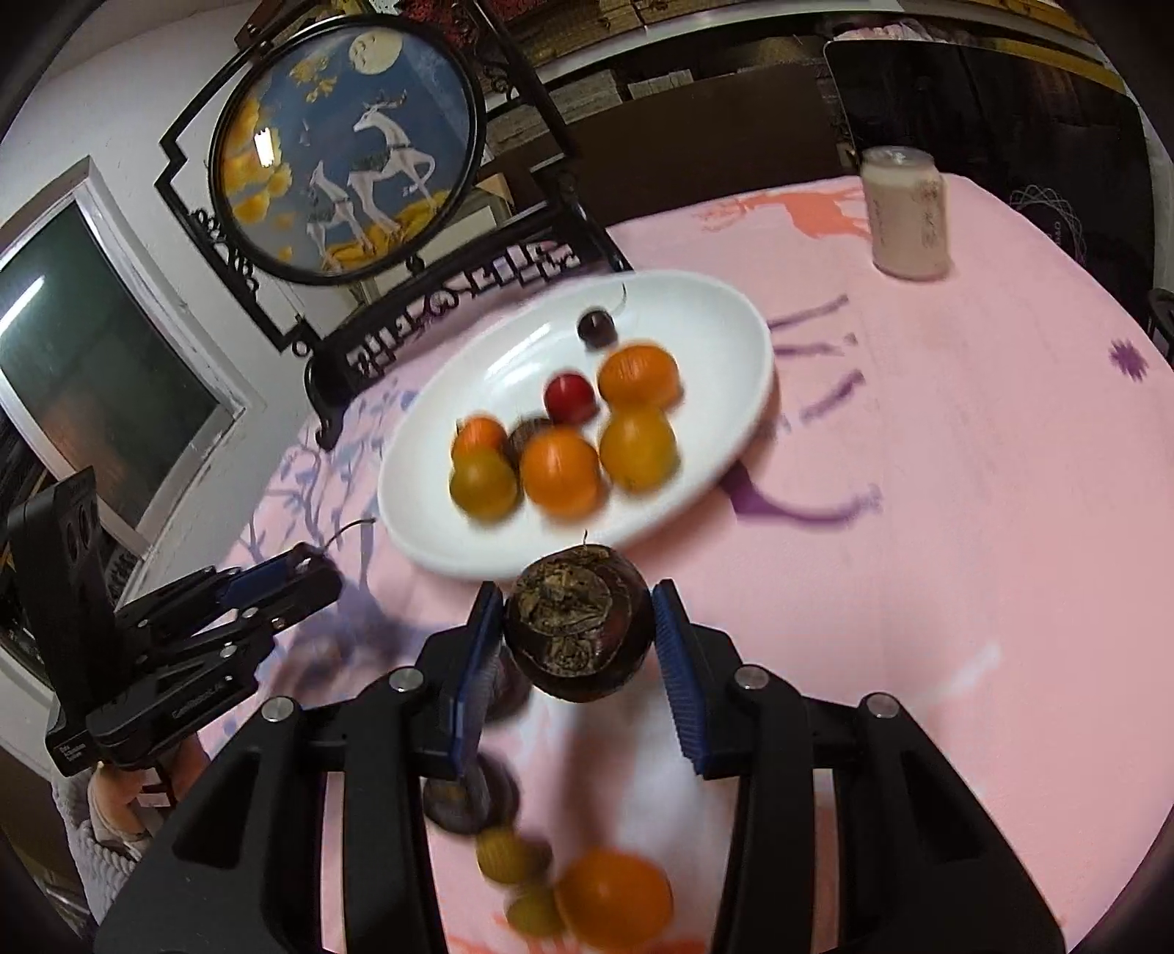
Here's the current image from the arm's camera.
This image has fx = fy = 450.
### Quick one: the orange near <560, 465> wider than 1 centimetre?
yes

### Destination is the red fruit near <569, 398>. Moving the carved dark wooden screen stand near <556, 236> there: closer to the camera or farther from the camera?
closer

### To land on the red fruit near <569, 398>, should the carved dark wooden screen stand near <556, 236> move up or down on screen?
down

### Which is it for the carved dark wooden screen stand near <556, 236> to reach the orange near <560, 465>: farther from the camera, or closer to it?
closer

### Up or down in the image: which way must the orange near <560, 465> move to reach the carved dark wooden screen stand near <556, 236>?
up

